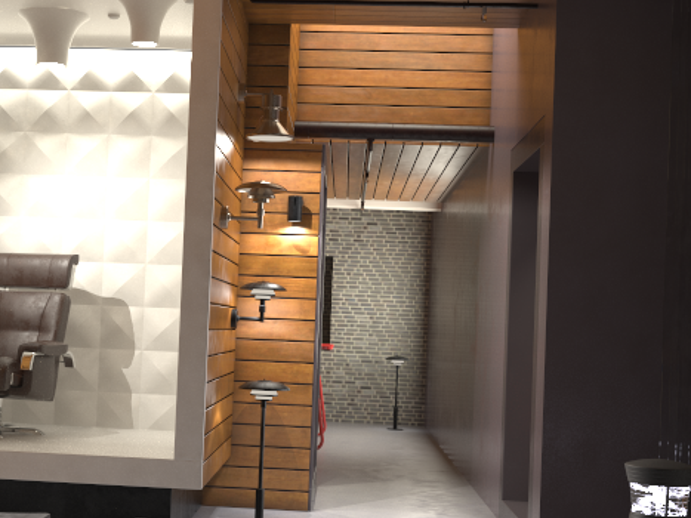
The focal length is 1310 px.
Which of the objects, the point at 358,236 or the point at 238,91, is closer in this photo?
the point at 238,91

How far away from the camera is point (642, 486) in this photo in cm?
524

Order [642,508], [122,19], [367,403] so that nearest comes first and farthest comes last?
[642,508] → [122,19] → [367,403]

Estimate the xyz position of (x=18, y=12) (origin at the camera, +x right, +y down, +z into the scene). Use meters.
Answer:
(-1.90, -1.44, 7.51)

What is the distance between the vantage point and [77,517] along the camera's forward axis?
667 cm

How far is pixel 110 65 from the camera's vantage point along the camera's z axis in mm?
8298

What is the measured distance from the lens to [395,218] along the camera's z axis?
16.2 m

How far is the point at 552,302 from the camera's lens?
6.68 m

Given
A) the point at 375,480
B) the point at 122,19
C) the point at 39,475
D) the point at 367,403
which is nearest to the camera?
the point at 39,475

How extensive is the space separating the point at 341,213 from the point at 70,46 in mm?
8180

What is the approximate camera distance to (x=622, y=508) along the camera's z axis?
6629mm

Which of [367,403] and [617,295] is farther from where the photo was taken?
[367,403]

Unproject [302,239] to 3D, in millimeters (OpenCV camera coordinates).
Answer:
(-273, -126, 8284)

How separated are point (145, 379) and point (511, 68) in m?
3.07

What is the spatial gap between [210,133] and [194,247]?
581mm

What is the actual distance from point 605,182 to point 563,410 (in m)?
1.16

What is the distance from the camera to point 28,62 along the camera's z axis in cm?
829

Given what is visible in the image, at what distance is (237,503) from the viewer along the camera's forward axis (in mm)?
8196

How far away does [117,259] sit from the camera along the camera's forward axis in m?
8.23

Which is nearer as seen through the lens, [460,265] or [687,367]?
[687,367]

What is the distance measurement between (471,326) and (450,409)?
1875mm

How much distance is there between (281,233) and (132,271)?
98 centimetres

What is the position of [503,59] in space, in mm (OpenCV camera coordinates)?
(1060, -1344, 9019)
